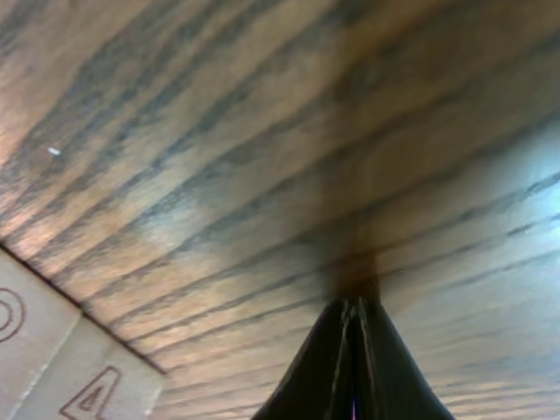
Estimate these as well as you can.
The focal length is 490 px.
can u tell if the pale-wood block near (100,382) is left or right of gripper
Pretty sure it's left.
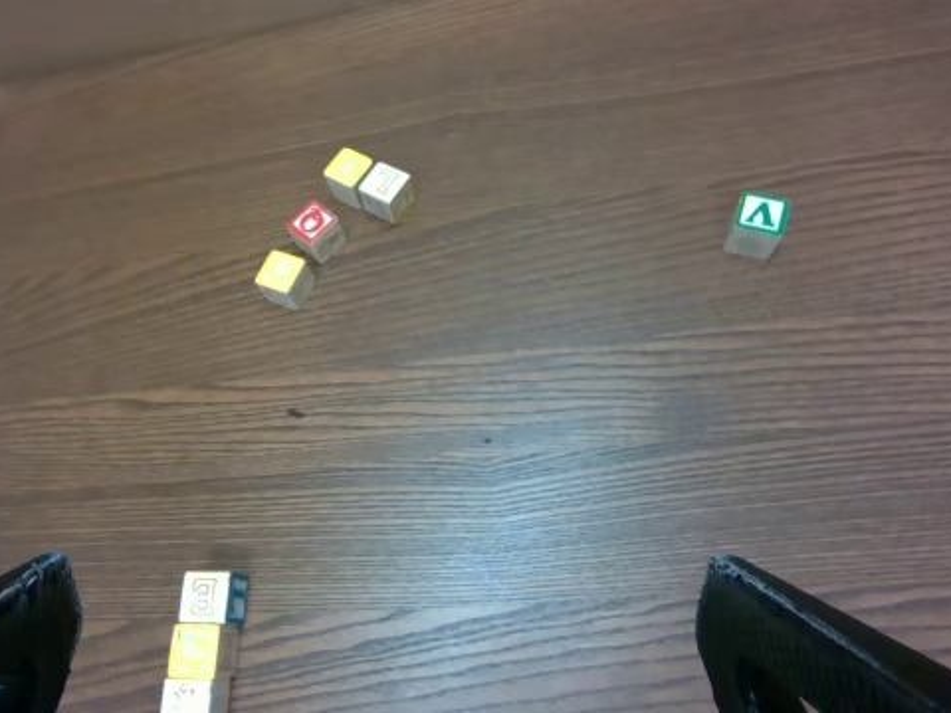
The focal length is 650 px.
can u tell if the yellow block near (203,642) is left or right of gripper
Pretty sure it's left.
